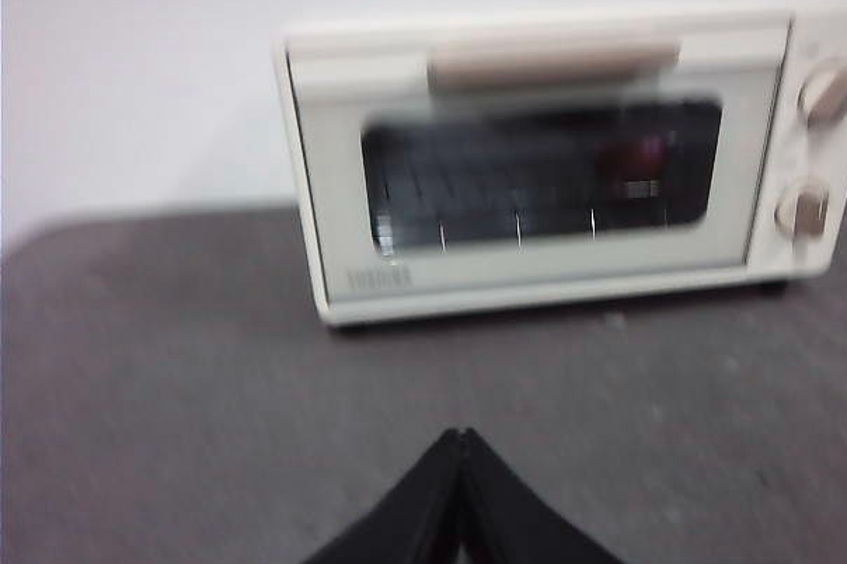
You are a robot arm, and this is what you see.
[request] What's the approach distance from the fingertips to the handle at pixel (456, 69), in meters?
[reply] The handle at pixel (456, 69): 0.263 m.
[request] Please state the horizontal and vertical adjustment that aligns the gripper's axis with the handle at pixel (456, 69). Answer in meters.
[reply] It's 0.003 m left and 0.078 m up.
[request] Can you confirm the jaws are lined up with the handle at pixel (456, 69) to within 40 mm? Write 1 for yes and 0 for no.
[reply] 0
